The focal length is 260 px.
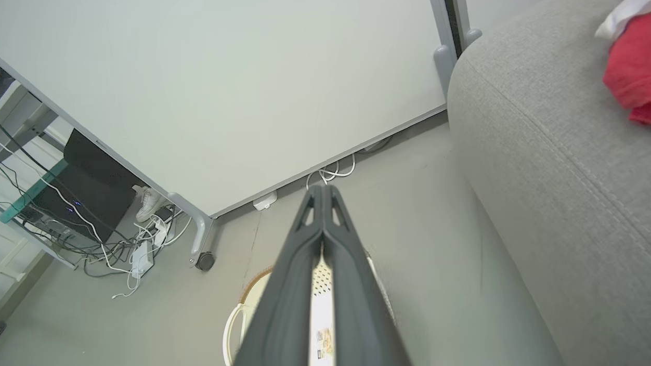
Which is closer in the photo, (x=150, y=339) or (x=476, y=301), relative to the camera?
(x=476, y=301)

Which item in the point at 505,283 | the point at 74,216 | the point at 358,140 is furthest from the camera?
the point at 74,216

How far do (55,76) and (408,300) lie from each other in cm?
100.0

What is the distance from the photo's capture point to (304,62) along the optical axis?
621 mm

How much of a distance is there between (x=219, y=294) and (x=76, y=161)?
4.153ft

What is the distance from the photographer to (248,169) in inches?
32.77

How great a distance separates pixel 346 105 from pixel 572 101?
1.764 feet

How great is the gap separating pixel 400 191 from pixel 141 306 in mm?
1063

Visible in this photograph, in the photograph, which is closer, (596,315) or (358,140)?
(596,315)

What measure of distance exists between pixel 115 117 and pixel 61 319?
1.328 metres

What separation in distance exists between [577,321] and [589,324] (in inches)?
0.71

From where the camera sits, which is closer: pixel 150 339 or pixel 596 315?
pixel 596 315

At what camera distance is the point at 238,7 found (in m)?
0.536

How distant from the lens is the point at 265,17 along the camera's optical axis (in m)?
0.553

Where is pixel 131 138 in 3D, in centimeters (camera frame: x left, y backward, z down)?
(57.5, -73.0, -13.3)

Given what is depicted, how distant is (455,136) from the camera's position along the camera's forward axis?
453 millimetres

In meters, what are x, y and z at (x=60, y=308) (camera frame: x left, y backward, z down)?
(1.510, -1.345, 0.713)

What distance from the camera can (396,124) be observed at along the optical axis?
0.752 m

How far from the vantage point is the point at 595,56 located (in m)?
0.217

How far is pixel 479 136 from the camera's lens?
0.325m

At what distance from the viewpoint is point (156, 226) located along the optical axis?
1208 millimetres

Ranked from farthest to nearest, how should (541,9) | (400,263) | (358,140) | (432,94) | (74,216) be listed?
(74,216)
(358,140)
(432,94)
(400,263)
(541,9)

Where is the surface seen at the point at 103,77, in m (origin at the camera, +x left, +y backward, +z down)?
(0.563, -0.612, -0.267)
